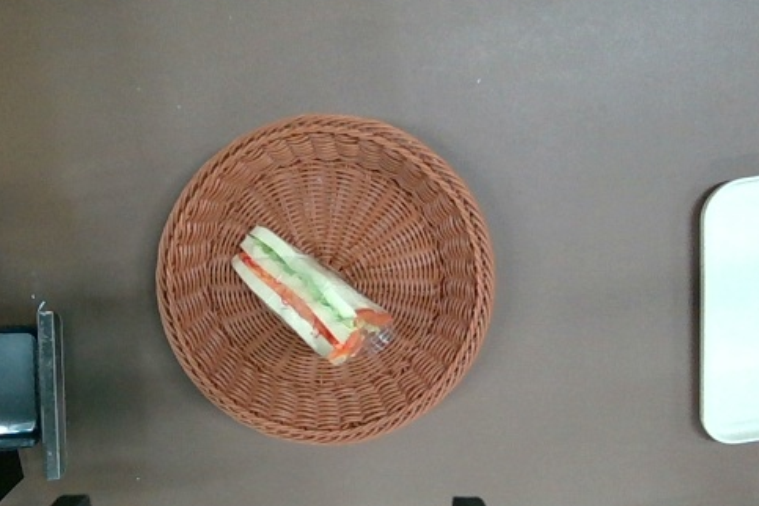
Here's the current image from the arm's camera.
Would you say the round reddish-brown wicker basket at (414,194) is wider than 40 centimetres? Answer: nope
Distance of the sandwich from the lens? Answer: 49.3 centimetres
